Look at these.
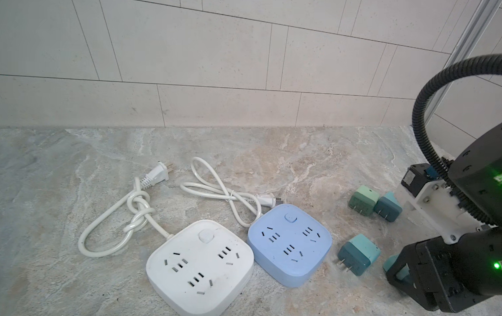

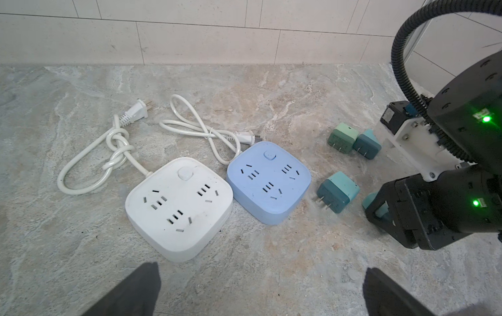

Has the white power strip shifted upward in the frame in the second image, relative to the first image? Yes.
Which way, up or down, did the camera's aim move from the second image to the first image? Up.
